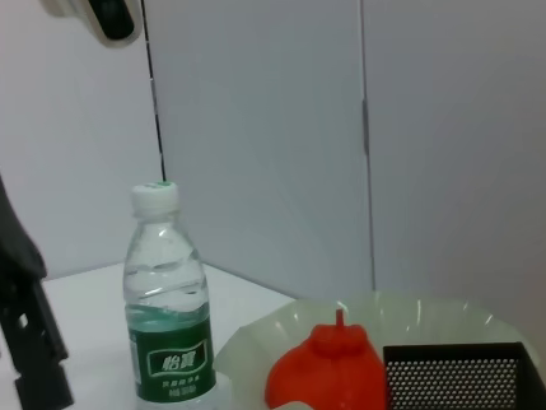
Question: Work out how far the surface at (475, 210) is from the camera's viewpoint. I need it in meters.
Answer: The estimated depth of the surface at (475, 210) from the camera is 0.580 m.

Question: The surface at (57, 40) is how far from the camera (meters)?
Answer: The surface at (57, 40) lies at roughly 0.907 m from the camera.

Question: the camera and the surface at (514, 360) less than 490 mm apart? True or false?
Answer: True.

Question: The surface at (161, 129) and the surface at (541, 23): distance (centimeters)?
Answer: Straight-line distance, the surface at (161, 129) to the surface at (541, 23): 57.4 cm.

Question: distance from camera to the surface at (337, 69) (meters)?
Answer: From the lens, the surface at (337, 69) is about 0.684 m away.

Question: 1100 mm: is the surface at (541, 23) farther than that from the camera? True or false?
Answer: False.

